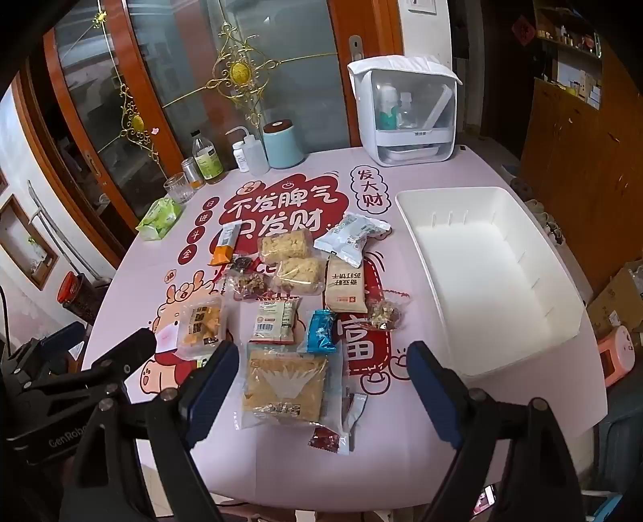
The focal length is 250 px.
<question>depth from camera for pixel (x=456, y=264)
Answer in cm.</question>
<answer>Roughly 38.7 centimetres.</answer>
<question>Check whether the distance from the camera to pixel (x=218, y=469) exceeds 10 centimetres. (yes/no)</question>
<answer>yes</answer>
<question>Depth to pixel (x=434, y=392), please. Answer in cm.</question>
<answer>Roughly 8.2 centimetres.</answer>
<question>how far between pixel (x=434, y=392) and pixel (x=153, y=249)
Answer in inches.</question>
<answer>roughly 28.7 inches</answer>
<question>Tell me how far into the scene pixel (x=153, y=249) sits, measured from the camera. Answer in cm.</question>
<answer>About 57.5 centimetres from the camera.</answer>
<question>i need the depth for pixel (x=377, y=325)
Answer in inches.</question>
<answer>It's roughly 12.5 inches from the lens.</answer>
